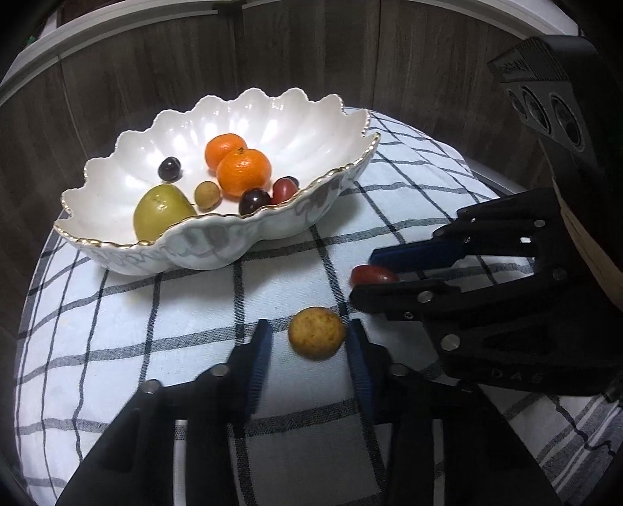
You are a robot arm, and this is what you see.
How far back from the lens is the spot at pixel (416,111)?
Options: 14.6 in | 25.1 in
14.6 in
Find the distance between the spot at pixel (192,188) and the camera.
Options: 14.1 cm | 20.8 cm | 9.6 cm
20.8 cm
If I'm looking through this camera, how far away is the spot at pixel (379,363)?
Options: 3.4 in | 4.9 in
3.4 in
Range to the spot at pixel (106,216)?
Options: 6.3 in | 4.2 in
6.3 in
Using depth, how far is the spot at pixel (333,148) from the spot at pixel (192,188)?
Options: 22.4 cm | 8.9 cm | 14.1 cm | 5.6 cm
14.1 cm
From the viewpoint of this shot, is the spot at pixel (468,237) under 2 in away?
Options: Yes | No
No
